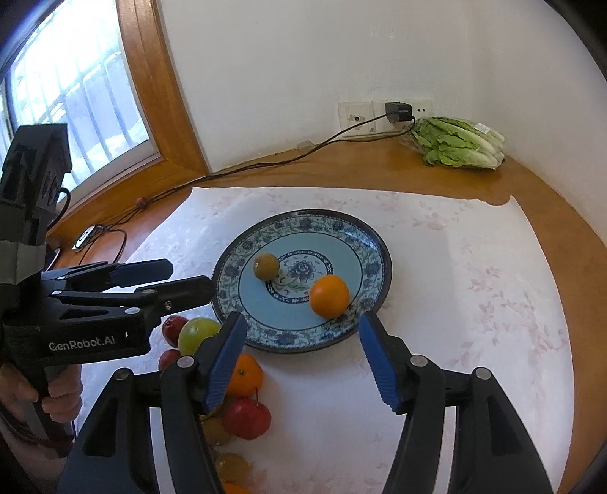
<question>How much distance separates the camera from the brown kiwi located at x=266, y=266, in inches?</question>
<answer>The camera is 8.6 in from the brown kiwi located at x=266, y=266.</answer>
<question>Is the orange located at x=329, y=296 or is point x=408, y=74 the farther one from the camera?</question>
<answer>Point x=408, y=74 sits farther back.</answer>
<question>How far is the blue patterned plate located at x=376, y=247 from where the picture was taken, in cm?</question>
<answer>Its depth is about 22.6 cm.</answer>
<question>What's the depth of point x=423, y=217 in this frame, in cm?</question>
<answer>Looks like 26.6 cm.</answer>
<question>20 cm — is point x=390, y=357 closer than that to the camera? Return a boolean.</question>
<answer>True</answer>
